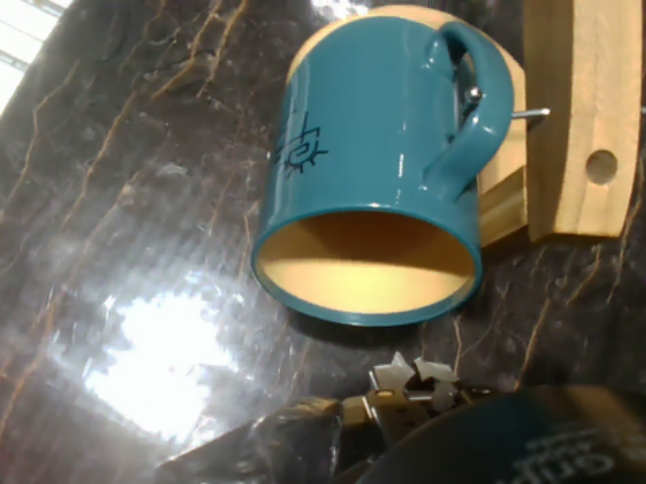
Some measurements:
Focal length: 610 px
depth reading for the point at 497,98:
18.3 centimetres
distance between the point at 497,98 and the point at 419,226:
8.4 centimetres
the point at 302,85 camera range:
23.4 centimetres
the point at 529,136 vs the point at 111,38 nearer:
the point at 529,136
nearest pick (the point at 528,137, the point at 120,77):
the point at 528,137
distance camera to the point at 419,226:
25.8 centimetres
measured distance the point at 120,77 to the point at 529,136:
28.0 centimetres
